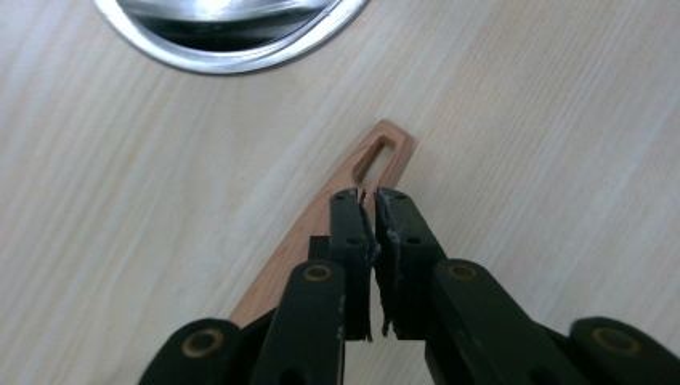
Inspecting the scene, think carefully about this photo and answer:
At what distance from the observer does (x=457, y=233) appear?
143 millimetres

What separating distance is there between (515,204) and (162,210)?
0.15 meters

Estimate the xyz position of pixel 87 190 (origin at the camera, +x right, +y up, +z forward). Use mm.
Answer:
(-114, 1, 155)

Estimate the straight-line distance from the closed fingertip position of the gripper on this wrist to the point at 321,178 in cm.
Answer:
4.1

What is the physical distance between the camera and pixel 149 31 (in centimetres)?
15.2

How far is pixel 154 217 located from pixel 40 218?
0.05m

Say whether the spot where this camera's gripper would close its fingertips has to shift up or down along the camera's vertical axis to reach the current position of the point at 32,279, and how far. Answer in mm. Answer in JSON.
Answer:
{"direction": "down", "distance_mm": 32}

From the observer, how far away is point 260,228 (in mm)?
149

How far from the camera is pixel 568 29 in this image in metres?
0.14

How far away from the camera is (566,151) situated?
5.54 inches

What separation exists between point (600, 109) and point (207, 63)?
165 mm

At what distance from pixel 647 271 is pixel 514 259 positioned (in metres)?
0.05

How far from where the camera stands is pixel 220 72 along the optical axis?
0.15 meters

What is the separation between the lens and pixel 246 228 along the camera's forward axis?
15.0cm

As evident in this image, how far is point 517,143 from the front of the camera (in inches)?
5.60

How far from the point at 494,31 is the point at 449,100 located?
3.4cm

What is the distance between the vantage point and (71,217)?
156mm

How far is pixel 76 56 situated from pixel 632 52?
0.24 meters

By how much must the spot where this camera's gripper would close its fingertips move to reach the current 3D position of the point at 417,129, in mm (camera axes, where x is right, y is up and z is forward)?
(23, 34, 32)

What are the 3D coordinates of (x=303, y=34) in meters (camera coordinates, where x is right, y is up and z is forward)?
(-0.015, 0.067, 0.147)

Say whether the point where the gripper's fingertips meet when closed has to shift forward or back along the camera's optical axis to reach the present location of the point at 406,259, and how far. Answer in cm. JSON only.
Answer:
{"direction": "back", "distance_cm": 3.8}

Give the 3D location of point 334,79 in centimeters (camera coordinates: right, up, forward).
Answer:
(-0.2, 4.8, 14.9)
